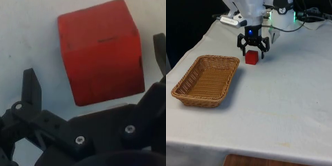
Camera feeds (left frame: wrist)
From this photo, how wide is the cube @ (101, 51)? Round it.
roughly 5 cm
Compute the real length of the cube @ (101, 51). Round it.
roughly 7 cm
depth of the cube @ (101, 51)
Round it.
roughly 21 cm
